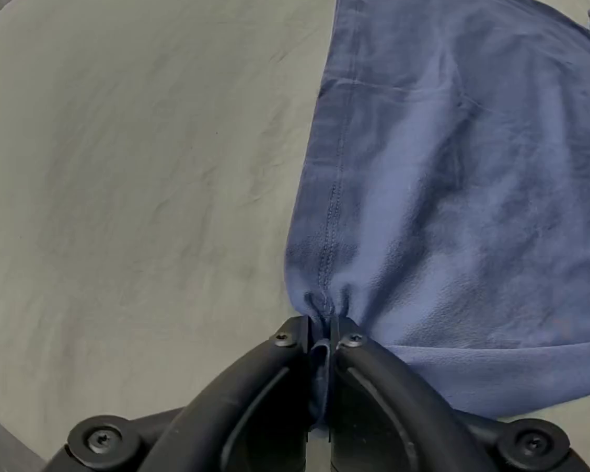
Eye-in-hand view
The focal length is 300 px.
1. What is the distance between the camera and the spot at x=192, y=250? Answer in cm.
approx. 13.1 cm
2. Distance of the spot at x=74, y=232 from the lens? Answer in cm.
approx. 13.4 cm
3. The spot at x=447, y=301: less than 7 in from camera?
yes
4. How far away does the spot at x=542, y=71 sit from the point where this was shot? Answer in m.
approx. 0.174 m
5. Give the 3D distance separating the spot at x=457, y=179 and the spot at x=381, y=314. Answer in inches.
approx. 3.2 in
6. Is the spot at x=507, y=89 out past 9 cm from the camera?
yes
